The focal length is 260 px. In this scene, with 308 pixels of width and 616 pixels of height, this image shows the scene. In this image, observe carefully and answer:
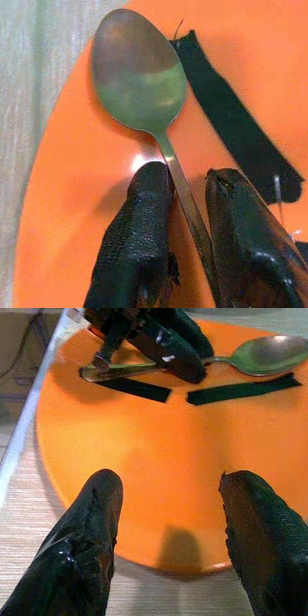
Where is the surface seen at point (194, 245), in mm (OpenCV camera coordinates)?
(15, 33, 94)

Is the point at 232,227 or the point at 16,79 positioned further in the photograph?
the point at 16,79

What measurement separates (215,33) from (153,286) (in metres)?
0.112

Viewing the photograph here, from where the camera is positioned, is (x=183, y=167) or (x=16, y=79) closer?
(x=183, y=167)

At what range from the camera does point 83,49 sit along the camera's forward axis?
5.24 inches

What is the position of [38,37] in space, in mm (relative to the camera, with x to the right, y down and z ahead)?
(-66, -68, 152)

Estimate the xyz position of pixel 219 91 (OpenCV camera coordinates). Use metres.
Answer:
(0.029, -0.028, 0.117)

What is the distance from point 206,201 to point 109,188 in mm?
38

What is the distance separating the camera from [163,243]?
0.063m

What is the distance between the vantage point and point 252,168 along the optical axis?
0.105 m

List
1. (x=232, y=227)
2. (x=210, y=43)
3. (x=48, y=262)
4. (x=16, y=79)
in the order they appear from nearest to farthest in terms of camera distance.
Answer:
(x=232, y=227)
(x=48, y=262)
(x=210, y=43)
(x=16, y=79)

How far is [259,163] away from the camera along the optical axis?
4.15 inches

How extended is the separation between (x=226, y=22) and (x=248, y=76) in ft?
0.099

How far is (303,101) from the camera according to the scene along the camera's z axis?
110mm

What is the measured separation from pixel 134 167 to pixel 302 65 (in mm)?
88

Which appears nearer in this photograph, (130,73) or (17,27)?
(130,73)

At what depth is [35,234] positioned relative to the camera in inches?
4.12

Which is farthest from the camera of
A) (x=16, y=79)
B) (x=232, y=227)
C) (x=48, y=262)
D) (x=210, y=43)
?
(x=16, y=79)

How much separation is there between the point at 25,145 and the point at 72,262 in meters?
0.063

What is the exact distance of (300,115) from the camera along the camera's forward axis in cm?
10.8

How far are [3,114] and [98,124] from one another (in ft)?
0.199

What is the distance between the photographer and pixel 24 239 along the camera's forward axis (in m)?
0.106

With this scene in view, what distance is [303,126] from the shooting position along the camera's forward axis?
107mm
